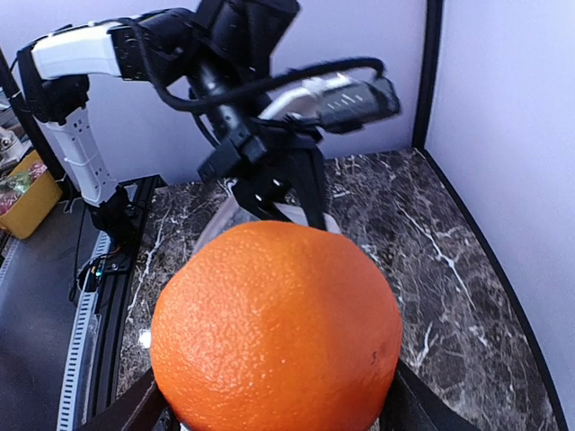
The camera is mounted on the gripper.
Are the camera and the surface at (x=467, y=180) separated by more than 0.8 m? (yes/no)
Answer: no
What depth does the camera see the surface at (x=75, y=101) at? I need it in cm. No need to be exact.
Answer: 37
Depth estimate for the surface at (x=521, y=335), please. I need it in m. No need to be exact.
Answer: 0.38
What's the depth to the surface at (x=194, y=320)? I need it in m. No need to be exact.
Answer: 0.07
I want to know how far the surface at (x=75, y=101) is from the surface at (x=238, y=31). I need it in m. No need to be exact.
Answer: 0.33
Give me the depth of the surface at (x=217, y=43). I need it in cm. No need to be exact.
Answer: 21
